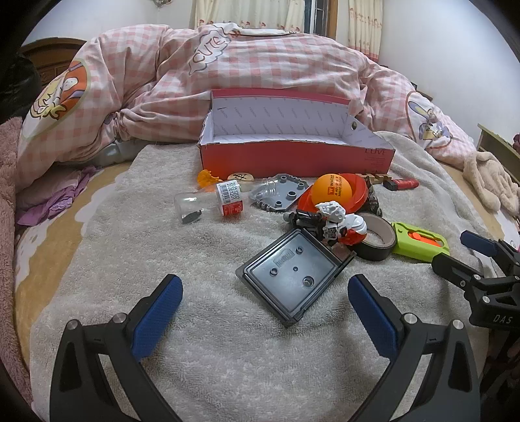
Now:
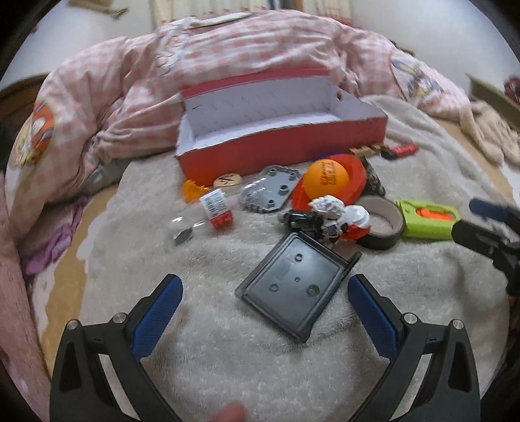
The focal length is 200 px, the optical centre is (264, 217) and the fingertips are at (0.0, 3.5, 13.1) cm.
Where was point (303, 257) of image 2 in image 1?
[304, 250]
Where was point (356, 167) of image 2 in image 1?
[359, 185]
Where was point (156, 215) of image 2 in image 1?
[167, 195]
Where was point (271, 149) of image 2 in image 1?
[286, 158]
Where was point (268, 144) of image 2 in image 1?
[284, 154]
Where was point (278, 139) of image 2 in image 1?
[293, 151]
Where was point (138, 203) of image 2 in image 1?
[150, 182]
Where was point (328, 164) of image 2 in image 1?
[336, 178]
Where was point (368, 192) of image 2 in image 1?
[367, 210]
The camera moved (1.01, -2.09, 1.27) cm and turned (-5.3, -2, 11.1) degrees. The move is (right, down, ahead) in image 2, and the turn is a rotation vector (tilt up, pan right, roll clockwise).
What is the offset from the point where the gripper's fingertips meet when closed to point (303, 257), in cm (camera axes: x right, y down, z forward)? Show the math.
Match in image 1: (304, 250)
Lens distortion: small
Without the rotation = (304, 250) rotated by (5.3, 2, -11.1) degrees = (315, 223)
Shift in y = 223 - 257 = -34 px
Pixels from centre = 223 - 217 = 6 px
Depth = (focal length * move down - pixels from centre * move ahead) / shift = (200 * (-2.09) - 6 * 1.27) / (-34) = (-418 - 7.62) / (-34) = -425.62 / (-34) = 12.5 cm
Right of the camera ≈ 2.6 cm
Down from the camera ≈ 2.6 cm
From the fingertips = (right, down, depth) - fingertips = (2.6, 2.6, 12.5) - (0.0, 3.5, 13.1) = (2.6, -0.9, -0.6) cm
Is that point where the fingertips would close? maybe
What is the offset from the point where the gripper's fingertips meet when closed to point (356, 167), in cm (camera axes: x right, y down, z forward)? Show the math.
Match in image 1: (359, 185)
Lens distortion: large, but it mostly cancels out here
Without the rotation = (359, 185) rotated by (5.3, 2, -11.1) degrees = (360, 146)
Shift in y = 146 - 167 = -21 px
Pixels from centre = 146 - 217 = -71 px
Depth = (focal length * move down - pixels from centre * move ahead) / shift = (200 * (-2.09) - (-71) * 1.27) / (-21) = (-418 - (-90.17)) / (-21) = -327.83 / (-21) = 15.6 cm
Right of the camera ≈ 7.9 cm
Down from the camera ≈ -4.3 cm
From the fingertips = (right, down, depth) - fingertips = (7.9, -4.3, 15.6) - (0.0, 3.5, 13.1) = (7.9, -7.8, 2.5) cm
Is that point where the fingertips would close? no
